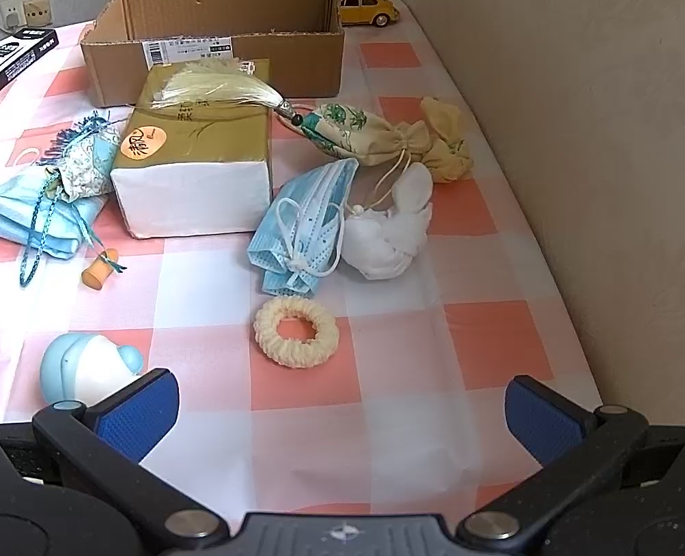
the gold tissue pack @ 194,160 depth (from camera): 27.8 centimeters
the open cardboard box @ 218,44 or the yellow toy car @ 369,7 nearer camera: the open cardboard box
the yellow pouch @ 447,140/the cream scrunchie @ 297,331 closer to camera: the cream scrunchie
